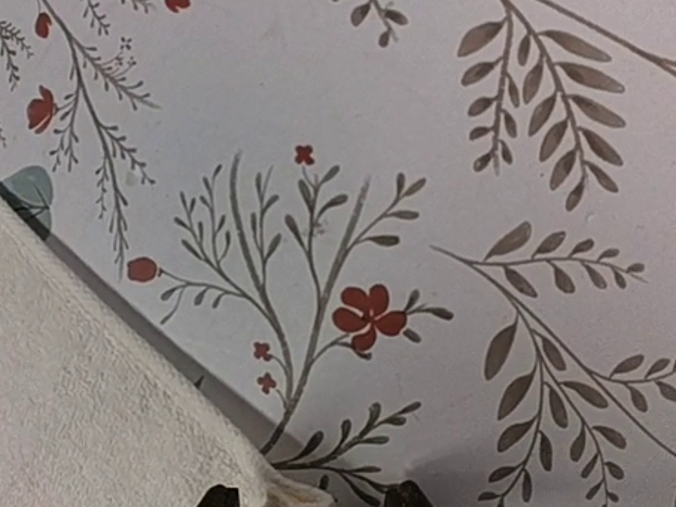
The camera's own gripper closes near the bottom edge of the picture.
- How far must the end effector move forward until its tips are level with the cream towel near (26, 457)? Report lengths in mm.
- 27 millimeters
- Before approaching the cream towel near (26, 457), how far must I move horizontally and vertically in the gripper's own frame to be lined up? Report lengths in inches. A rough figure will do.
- 3 inches left, then 1 inch down
